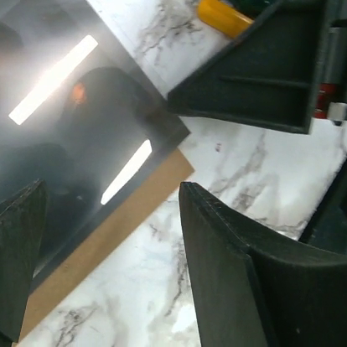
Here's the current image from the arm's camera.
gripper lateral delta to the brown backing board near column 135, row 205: 1.0 cm right.
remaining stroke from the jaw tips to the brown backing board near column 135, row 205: 3.3 cm.
